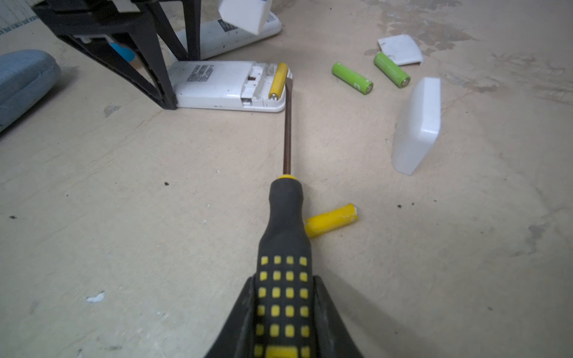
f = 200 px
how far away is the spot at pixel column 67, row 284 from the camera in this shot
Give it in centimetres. 11.7 centimetres
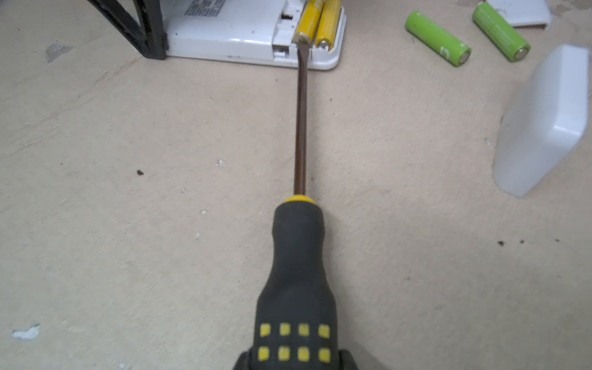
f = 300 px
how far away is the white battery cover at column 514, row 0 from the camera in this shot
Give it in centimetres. 20.3 centimetres
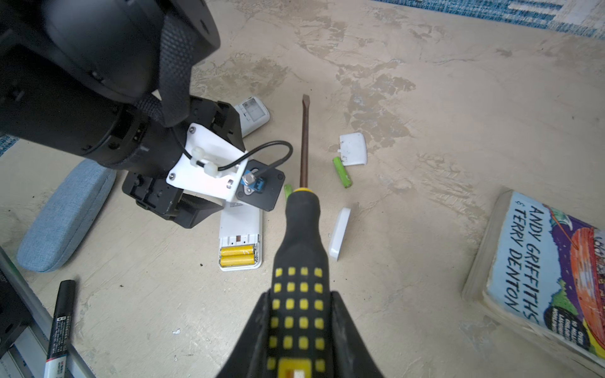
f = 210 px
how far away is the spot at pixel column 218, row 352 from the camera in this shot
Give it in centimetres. 23.2 centimetres
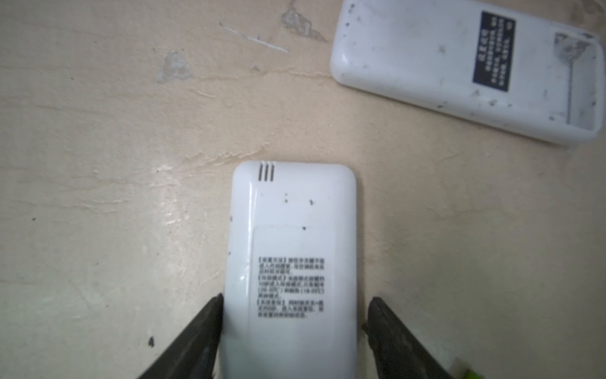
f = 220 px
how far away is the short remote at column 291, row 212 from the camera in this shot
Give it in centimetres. 8.9 centimetres
